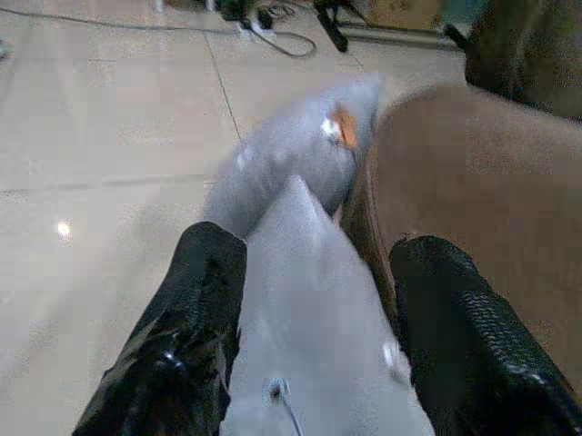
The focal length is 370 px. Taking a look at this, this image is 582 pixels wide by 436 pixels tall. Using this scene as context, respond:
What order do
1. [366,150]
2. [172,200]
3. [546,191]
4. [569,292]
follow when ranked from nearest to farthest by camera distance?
[569,292] < [546,191] < [366,150] < [172,200]

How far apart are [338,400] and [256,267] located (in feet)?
0.378

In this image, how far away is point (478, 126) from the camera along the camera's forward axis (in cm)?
37.6

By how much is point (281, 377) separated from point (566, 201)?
0.257 metres

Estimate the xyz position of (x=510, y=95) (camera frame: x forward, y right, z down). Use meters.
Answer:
(0.468, 0.279, -0.153)

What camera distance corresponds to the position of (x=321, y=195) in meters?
0.380

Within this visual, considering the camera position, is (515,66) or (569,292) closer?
(569,292)

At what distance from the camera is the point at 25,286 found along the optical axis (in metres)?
0.627

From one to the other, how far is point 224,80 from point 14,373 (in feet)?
3.169

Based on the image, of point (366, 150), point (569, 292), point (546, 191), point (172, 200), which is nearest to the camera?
point (569, 292)

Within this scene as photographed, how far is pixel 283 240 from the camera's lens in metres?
0.299

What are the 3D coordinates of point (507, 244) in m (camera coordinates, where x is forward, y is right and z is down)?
(0.262, 0.154, 0.020)

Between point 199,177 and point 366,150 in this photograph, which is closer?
point 366,150

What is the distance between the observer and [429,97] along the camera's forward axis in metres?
0.453

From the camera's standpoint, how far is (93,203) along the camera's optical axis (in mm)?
783

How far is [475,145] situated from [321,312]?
0.735 ft

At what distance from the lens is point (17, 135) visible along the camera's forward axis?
883mm

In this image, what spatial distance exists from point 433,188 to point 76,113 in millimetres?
978

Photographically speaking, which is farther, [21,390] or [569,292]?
[21,390]

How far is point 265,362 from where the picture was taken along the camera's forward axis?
0.781 feet

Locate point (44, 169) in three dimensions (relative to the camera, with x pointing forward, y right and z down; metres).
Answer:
(0.827, -0.555, -0.105)

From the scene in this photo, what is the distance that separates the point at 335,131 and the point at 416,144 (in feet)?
0.277

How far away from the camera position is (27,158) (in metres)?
0.842
